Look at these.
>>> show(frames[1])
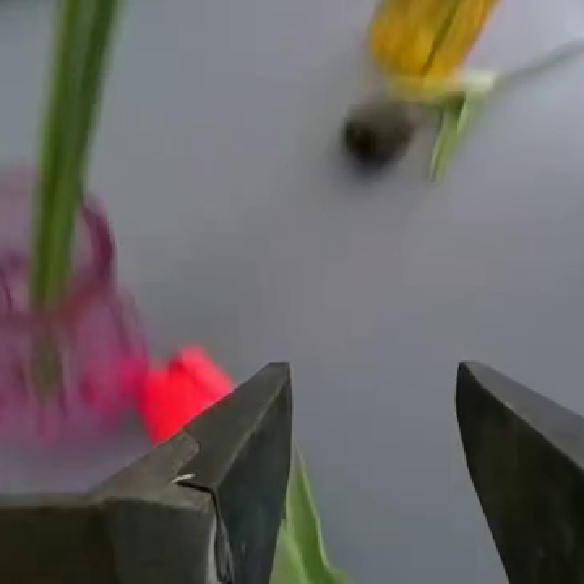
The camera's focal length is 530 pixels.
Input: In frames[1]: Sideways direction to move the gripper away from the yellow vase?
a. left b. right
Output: a
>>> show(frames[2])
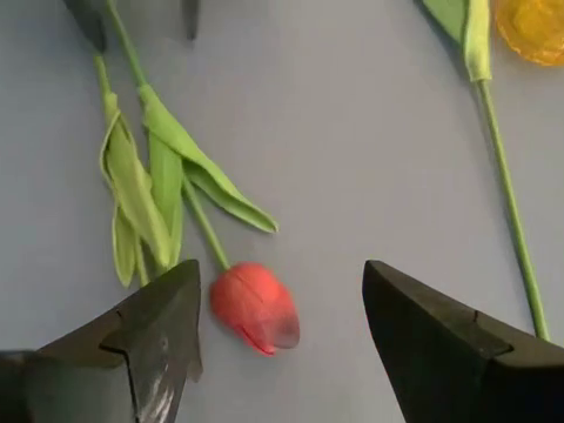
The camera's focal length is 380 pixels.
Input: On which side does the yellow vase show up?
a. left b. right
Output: b
